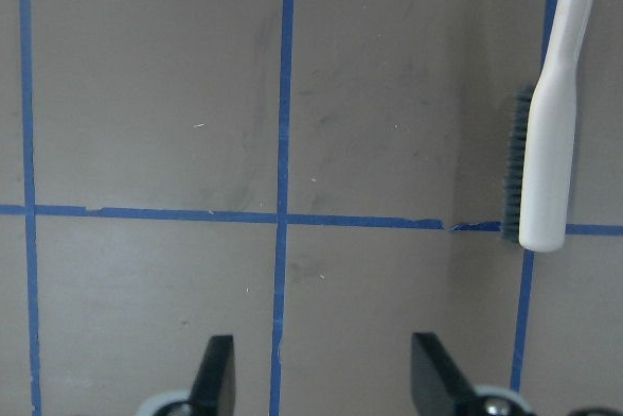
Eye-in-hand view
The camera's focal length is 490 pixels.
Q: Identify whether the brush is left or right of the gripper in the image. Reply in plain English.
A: Right.
